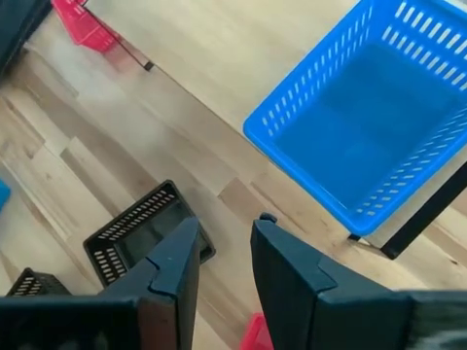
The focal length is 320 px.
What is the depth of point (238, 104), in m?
0.300
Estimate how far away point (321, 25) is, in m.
0.289
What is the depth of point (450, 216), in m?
0.365
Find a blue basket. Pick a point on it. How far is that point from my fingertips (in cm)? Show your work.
Where the fingertips would meet: at (227, 229), depth ≈ 10.9 cm
Blue basket: at (376, 126), depth ≈ 26.1 cm
Forward = object depth - fingertip depth = 26.1 - 10.9 = 15.2 cm
Right of the fingertips ≈ 13.9 cm
Down from the fingertips ≈ -6.0 cm
Straight-line distance = √(forward² + right² + down²) = √(15.2² + 13.9² + (-6.0)²) = 21.5 cm
